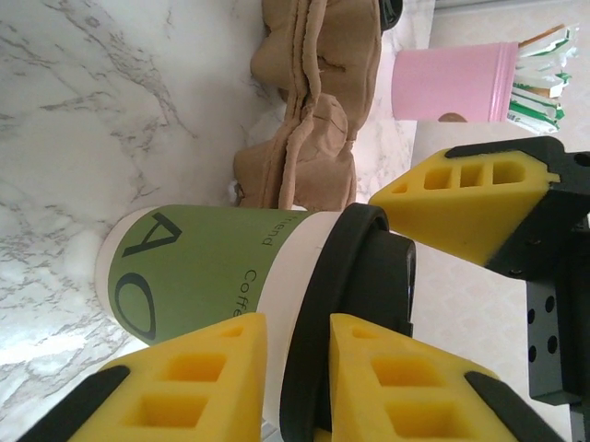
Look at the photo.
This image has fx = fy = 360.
If the wrist camera were aimed at the round black plastic lid at 364,277, which way should it pan to aim at the takeout coffee at 204,267, right or left?

left

If a grayscale depth render shows close things white and distant things black, which would be blacker, the brown moulded cardboard carrier at 309,121 or the takeout coffee at 204,267?

the brown moulded cardboard carrier

To set a block down between the takeout coffee at 204,267 and the brown moulded cardboard carrier at 309,121 in the image, which side of the takeout coffee at 204,267 should it go on, left or right?

right

If you scatter-plot the objects' pixel coordinates on matplotlib's default y-up axes without inverting them, which of the round black plastic lid at 364,277 or the brown moulded cardboard carrier at 309,121 is plotted lower?

the brown moulded cardboard carrier

Switching sharp focus from the takeout coffee at 204,267 to the brown moulded cardboard carrier at 309,121, should the focus distance move nearer or farther?

farther

